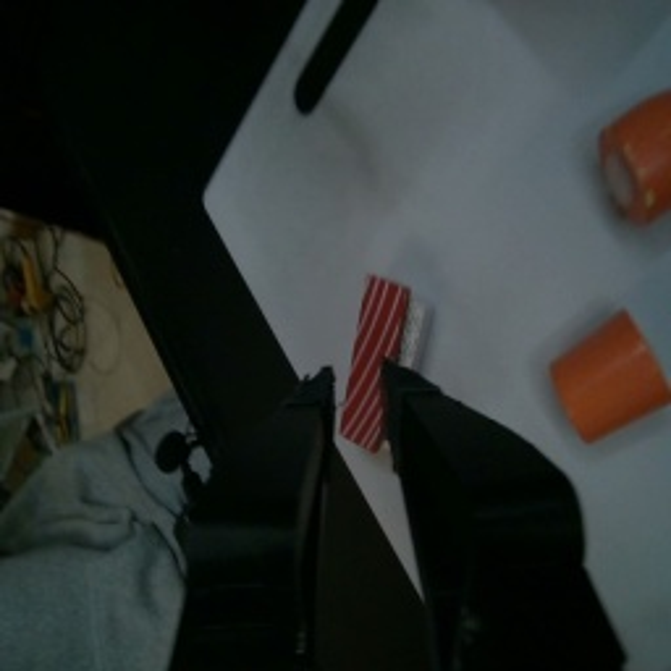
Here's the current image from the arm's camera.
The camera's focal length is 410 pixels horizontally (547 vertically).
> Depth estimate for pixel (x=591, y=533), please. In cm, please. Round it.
around 22 centimeters
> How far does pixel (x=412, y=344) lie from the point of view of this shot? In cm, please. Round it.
around 24 centimeters
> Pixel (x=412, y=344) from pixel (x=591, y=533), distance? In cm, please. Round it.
around 12 centimeters
